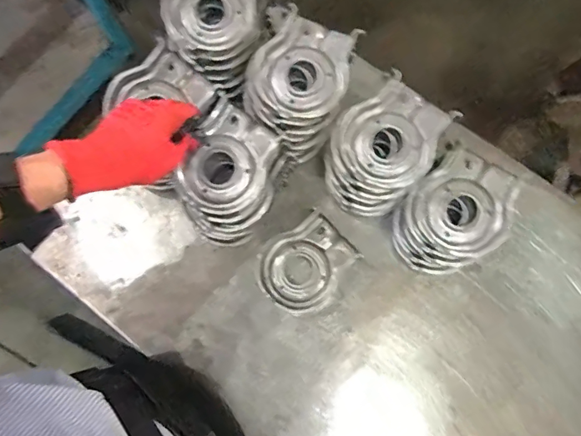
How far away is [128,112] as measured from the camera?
437 millimetres

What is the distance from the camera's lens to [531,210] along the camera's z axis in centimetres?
57.6

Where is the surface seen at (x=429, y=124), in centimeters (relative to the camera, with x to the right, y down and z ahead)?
(16.1, -10.7, 51.1)

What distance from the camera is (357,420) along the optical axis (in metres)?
0.527

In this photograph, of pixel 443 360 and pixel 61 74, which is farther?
pixel 61 74

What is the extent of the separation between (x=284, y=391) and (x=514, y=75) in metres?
1.562

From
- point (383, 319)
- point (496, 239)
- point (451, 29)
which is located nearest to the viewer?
point (496, 239)

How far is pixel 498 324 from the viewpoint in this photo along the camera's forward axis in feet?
1.790

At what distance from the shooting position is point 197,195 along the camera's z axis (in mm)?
515

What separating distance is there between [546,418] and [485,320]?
0.128 m

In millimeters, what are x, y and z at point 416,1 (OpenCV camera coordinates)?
(529, -901, 1881)

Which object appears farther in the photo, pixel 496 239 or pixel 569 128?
pixel 569 128

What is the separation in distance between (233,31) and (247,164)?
0.165 metres

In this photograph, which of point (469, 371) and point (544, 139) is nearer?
point (469, 371)

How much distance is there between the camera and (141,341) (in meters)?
0.559

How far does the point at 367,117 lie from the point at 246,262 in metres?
0.235

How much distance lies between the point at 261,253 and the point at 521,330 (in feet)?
1.135

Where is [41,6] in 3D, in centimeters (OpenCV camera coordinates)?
(-72.7, -61.4, 136.5)

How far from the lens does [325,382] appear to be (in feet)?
1.768

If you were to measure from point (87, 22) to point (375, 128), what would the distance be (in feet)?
3.789

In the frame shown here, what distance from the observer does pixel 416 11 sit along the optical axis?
6.240ft

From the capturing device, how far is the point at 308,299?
0.557 metres

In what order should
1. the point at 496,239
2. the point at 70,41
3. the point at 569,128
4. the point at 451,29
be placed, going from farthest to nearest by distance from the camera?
1. the point at 451,29
2. the point at 70,41
3. the point at 569,128
4. the point at 496,239
